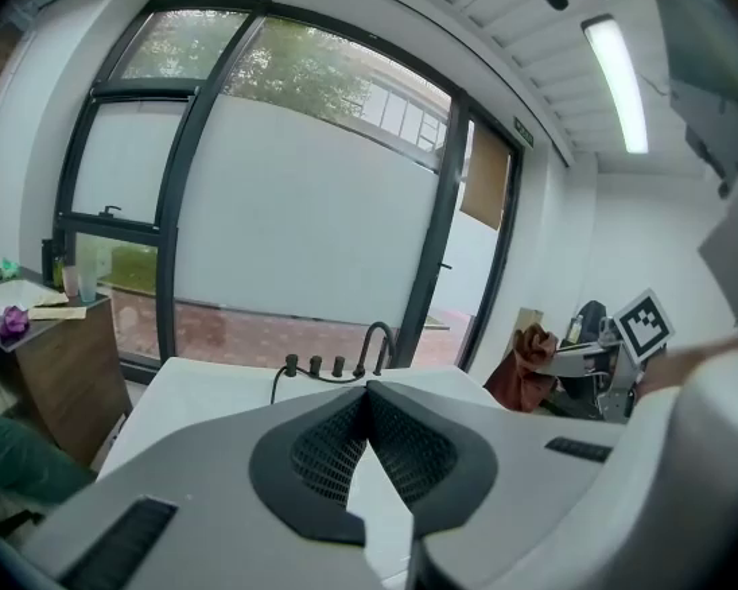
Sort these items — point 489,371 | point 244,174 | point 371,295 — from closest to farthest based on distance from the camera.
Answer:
point 244,174
point 371,295
point 489,371

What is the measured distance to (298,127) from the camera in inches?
34.80

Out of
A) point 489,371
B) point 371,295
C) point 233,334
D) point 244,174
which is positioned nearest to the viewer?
point 244,174

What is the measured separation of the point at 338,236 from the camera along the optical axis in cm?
115.7

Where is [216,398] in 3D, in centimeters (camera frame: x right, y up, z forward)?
(-54.7, -37.8, 58.7)

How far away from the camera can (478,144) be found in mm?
1356

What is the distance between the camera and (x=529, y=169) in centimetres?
152.6

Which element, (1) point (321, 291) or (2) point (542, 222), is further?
(2) point (542, 222)

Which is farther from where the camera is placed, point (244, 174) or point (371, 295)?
point (371, 295)

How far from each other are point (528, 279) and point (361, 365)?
5.726 ft

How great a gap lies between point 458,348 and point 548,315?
2.967ft

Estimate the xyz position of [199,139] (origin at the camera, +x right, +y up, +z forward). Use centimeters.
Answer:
(-86.7, 79.9, 69.5)

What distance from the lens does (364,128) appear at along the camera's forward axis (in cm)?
102.4

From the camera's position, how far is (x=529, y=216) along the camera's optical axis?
1.585 metres

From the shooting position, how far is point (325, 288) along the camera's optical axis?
121.3 cm

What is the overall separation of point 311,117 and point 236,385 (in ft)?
4.461

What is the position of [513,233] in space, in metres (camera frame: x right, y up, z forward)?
(1.425, 0.592, 1.722)

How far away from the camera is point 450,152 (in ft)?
4.127

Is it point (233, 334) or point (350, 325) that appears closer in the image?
point (233, 334)

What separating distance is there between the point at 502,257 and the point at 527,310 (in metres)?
0.546

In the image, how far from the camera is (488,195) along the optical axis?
154.1cm

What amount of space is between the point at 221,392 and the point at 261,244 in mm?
745

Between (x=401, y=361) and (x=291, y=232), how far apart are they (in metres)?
1.222
